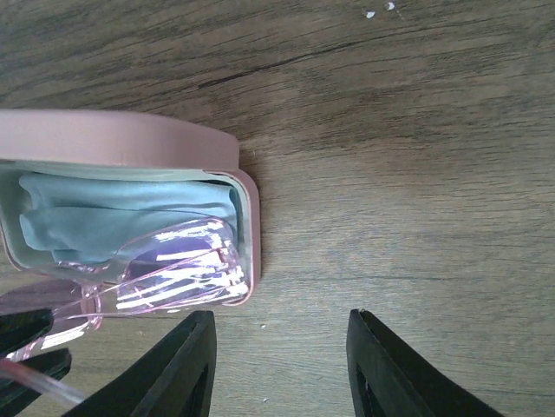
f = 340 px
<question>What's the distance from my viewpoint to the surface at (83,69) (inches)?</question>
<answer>about 7 in</answer>
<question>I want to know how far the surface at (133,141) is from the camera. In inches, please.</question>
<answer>about 4 in</answer>
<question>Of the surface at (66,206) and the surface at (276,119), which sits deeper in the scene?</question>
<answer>the surface at (66,206)</answer>
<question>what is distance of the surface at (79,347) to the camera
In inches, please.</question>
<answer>about 9 in</answer>
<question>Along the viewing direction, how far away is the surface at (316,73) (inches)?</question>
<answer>about 6 in</answer>
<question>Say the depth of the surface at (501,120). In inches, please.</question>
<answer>about 5 in</answer>
